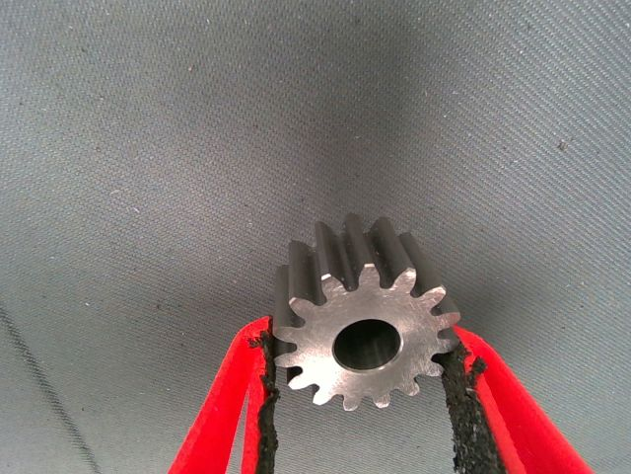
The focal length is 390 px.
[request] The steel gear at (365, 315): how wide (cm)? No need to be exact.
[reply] 4 centimetres
